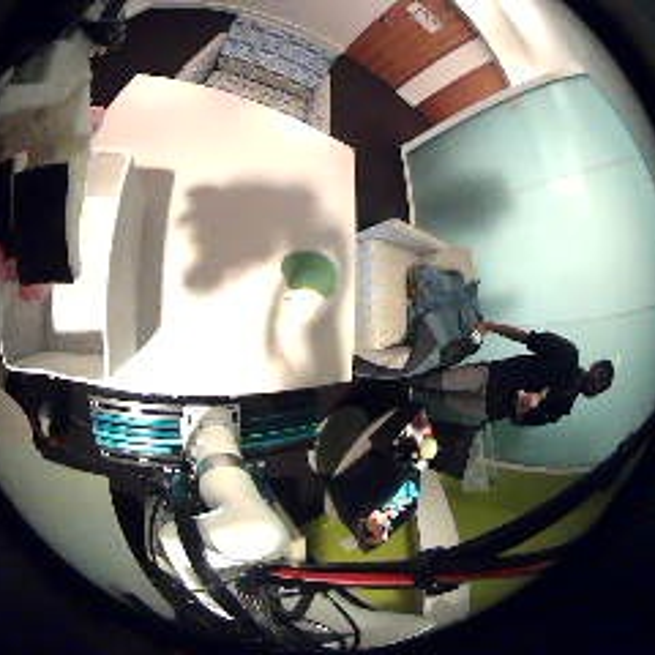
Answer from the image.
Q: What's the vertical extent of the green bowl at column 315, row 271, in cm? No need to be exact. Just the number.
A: 9
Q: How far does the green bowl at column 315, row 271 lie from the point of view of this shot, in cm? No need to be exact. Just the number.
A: 44
